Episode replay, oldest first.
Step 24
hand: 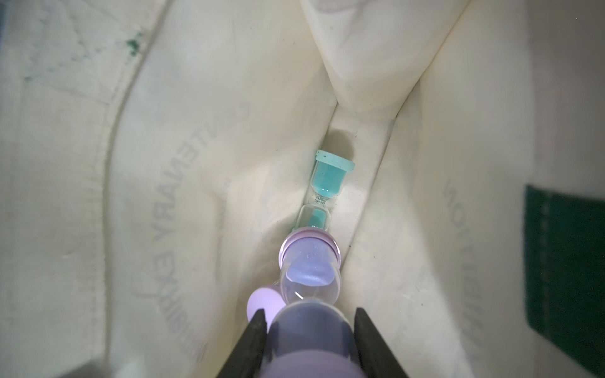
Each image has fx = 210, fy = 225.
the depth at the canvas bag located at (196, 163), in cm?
Roughly 13.2 cm

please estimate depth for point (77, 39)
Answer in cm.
Roughly 6.7 cm

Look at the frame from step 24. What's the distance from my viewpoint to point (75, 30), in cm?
Roughly 6.5 cm

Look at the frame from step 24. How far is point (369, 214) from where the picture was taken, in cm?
Roughly 23.5 cm

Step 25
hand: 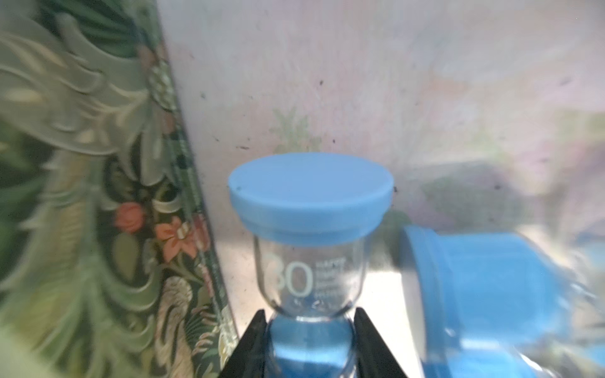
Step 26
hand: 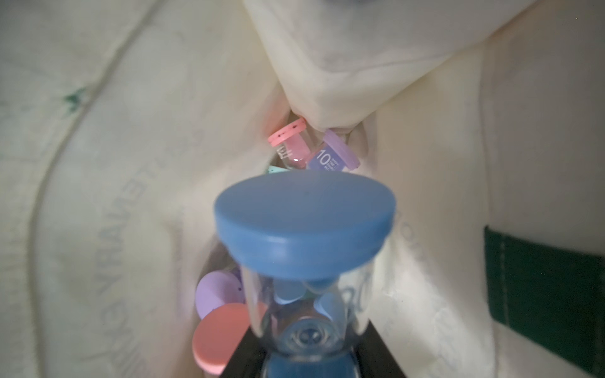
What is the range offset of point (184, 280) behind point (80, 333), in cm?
Roughly 6.3 cm

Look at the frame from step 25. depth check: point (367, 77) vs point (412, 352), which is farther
Point (412, 352)

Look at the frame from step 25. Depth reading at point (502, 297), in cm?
Roughly 6.6 cm

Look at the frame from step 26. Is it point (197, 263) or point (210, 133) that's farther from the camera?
Point (197, 263)

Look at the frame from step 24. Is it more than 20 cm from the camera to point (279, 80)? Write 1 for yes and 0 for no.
0

